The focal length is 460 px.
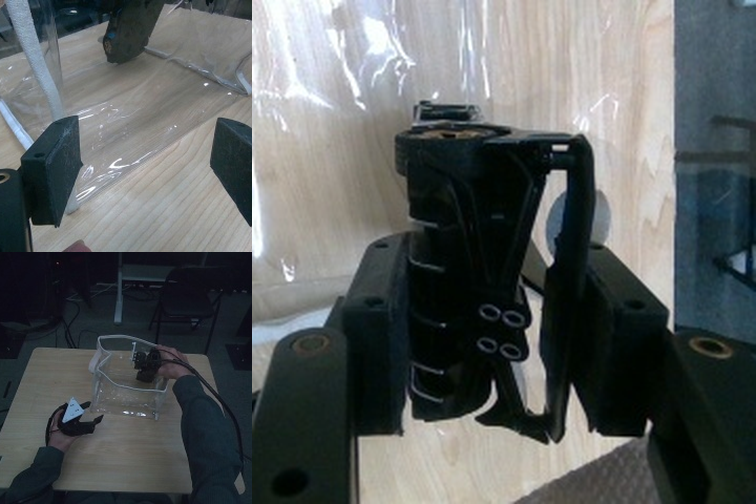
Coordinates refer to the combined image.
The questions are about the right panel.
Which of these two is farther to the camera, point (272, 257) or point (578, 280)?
point (272, 257)

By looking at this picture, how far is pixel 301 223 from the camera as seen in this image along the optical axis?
191mm

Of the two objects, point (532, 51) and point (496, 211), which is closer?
point (496, 211)

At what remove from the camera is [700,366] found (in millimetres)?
70

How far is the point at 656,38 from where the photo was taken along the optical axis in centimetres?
28.4

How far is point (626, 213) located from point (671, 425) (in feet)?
0.792

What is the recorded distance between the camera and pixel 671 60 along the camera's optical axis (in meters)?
0.295

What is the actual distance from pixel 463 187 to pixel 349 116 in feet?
0.413

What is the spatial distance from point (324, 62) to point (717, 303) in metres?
1.563

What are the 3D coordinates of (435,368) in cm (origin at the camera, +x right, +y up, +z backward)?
(-1.5, -2.5, -9.8)

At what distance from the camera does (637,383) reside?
8.2 cm

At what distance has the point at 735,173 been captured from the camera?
1432 millimetres

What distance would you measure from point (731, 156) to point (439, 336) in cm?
149.2

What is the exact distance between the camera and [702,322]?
1.529 metres

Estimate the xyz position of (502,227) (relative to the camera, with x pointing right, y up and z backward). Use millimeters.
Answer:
(-1, 5, -94)

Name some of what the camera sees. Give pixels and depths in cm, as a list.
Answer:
- black ribbed plastic clip [467,211]: 9.3 cm

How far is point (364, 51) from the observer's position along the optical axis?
190 millimetres

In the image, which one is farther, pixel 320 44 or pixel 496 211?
pixel 320 44
